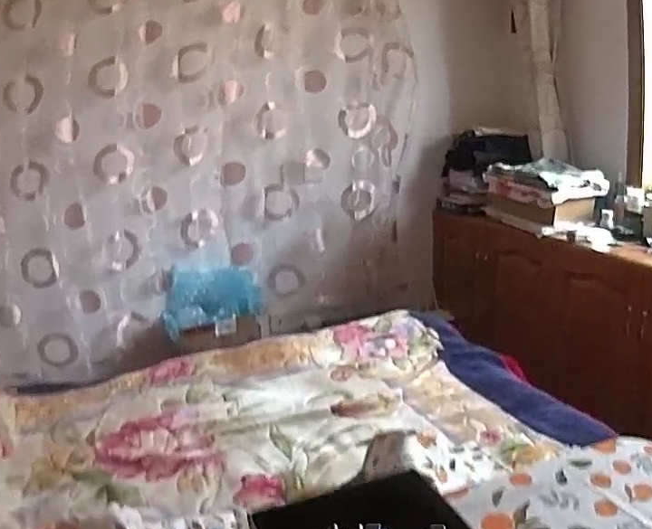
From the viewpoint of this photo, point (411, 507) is 0.37 metres away.
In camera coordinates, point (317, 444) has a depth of 1.04 metres.
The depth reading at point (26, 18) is 1.70 metres.
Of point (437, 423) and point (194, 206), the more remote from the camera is point (194, 206).
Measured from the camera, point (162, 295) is 2.10 metres away.
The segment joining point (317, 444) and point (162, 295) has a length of 1.25 metres.
